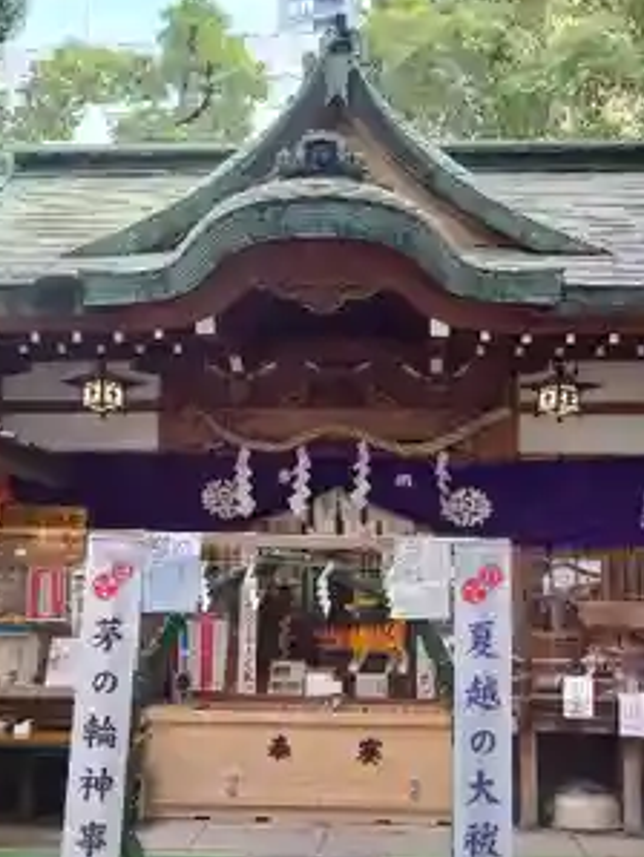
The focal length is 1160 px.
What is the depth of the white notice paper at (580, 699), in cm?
969.5
